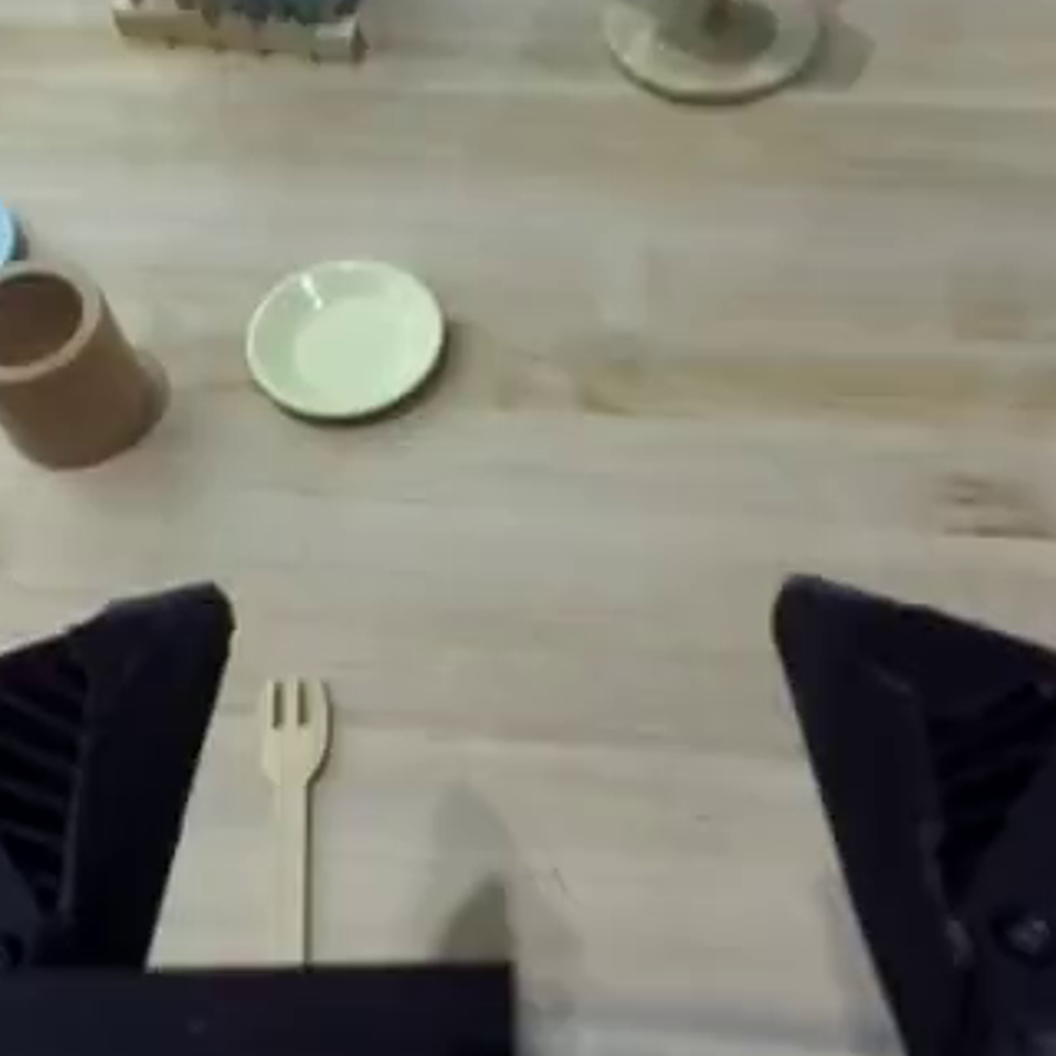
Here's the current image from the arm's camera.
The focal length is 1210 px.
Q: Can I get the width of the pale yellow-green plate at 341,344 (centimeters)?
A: About 7.9 centimeters.
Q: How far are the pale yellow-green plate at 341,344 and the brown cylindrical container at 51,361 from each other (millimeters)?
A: About 116 millimeters.
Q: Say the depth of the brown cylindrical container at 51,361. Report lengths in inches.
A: About 16.8 inches.
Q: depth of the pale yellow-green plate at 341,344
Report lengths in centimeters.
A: About 49.4 centimeters.
